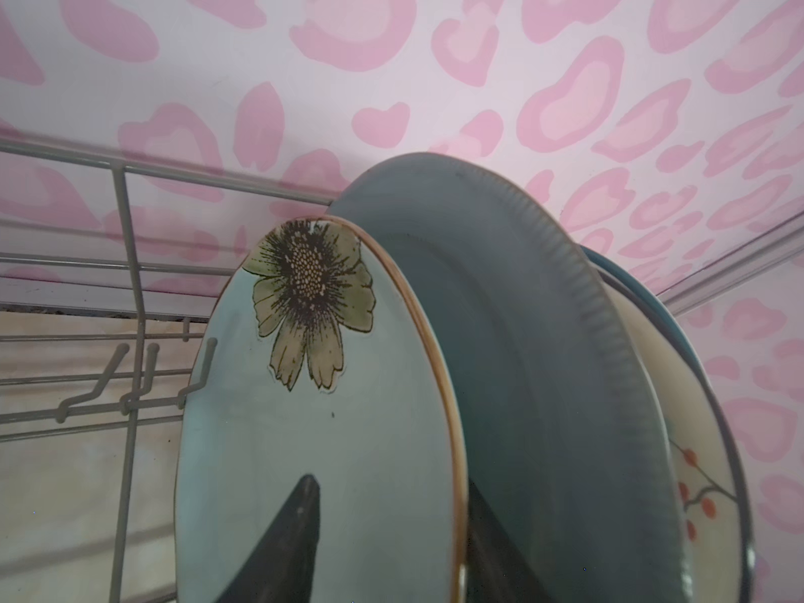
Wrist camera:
Query: After a quarter turn to the left, which edge would the grey-blue plate at 538,391 be closer to, the bottom or top?
A. top B. bottom
Result: A
Query: If this photo were flipped left to right, which half would the part of the grey-blue plate at 538,391 appear in, left or right?
A. right B. left
Result: B
